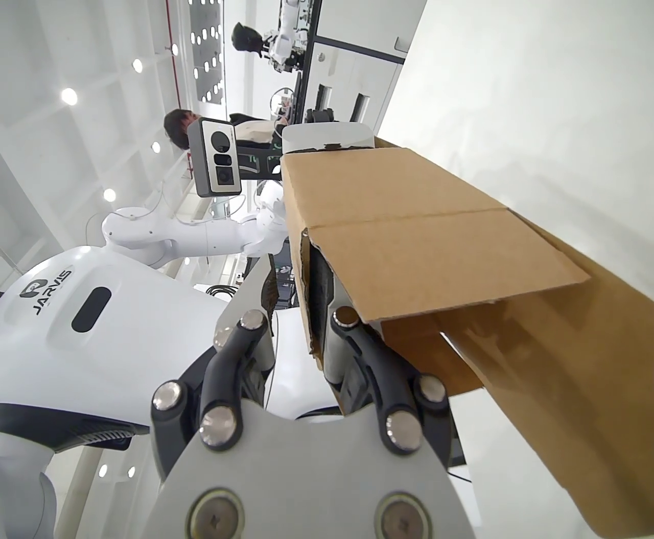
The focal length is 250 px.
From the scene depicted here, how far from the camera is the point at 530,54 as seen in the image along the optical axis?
222mm

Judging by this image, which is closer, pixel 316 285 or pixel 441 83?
pixel 316 285

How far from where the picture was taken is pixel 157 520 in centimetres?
4.3

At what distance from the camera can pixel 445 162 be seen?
0.35m

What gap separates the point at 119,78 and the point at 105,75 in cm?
30.5

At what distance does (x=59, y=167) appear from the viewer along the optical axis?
308.6 cm

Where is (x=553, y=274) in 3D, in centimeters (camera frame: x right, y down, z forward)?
(8.6, 0.5, 8.3)

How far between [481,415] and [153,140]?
640.0cm

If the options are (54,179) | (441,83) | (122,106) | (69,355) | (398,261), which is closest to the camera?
(398,261)

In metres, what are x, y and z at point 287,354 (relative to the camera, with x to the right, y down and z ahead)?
(-0.047, 0.148, 0.386)

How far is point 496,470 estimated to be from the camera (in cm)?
20.6

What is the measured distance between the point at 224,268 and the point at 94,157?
294.6 centimetres

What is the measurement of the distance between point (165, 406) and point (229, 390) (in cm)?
1.8

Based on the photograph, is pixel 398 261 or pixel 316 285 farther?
pixel 316 285

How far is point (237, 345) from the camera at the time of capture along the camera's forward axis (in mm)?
77

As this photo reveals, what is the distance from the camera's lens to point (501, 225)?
104 millimetres

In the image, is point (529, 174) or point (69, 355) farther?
point (69, 355)

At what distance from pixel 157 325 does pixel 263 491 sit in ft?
1.24

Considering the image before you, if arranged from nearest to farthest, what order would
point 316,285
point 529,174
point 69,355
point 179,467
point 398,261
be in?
point 179,467, point 398,261, point 316,285, point 529,174, point 69,355

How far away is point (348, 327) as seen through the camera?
0.269 feet

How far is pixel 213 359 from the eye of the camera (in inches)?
2.93

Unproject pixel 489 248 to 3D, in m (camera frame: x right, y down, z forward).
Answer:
(0.068, -0.005, 0.093)

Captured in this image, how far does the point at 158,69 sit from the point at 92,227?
11.754ft
